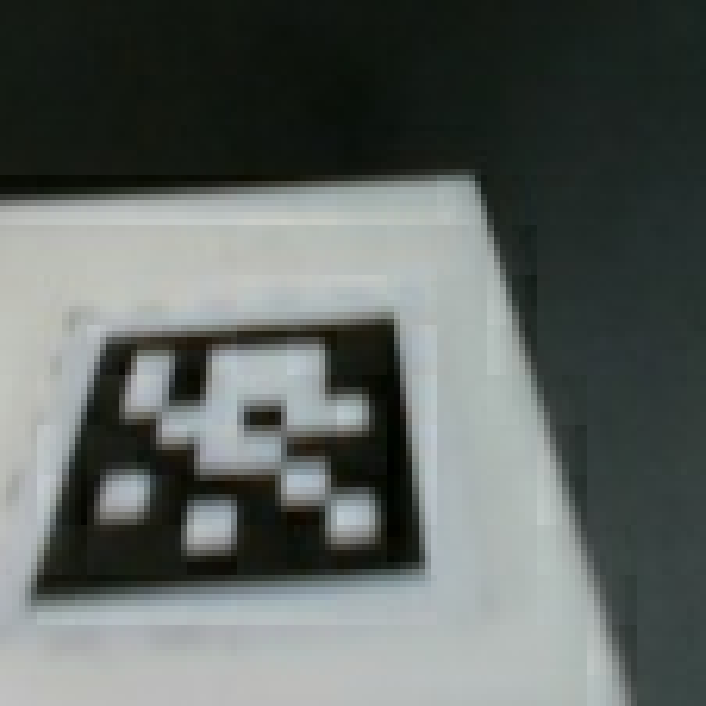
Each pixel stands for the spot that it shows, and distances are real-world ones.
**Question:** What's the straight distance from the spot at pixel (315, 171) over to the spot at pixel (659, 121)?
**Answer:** 0.038 meters or so.

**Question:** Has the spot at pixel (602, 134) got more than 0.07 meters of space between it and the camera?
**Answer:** Yes.

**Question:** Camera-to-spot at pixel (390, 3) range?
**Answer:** I'd estimate 0.101 meters.

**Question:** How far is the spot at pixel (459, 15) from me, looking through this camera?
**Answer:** It's about 0.102 meters away.

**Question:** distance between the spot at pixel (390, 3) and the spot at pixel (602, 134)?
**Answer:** Straight line: 0.025 meters.

